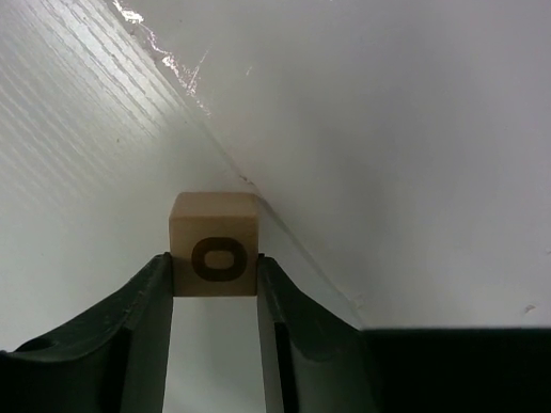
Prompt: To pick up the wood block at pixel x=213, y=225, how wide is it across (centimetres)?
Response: Around 2.9 centimetres

